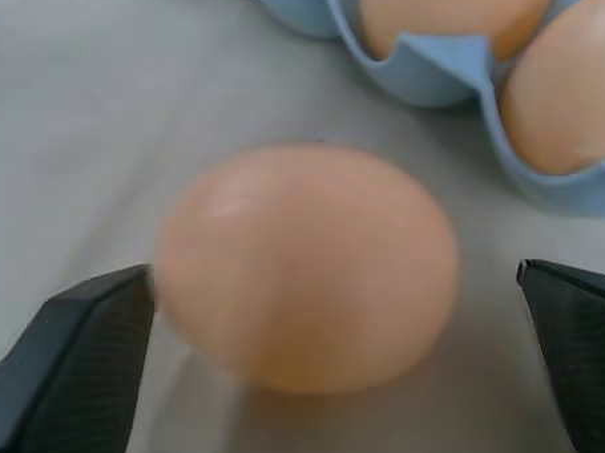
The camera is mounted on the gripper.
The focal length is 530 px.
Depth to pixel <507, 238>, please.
110 mm
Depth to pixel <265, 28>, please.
172 mm
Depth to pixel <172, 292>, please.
89 mm
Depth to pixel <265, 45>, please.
166 mm
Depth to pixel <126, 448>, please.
87 mm
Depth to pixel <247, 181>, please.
90 mm
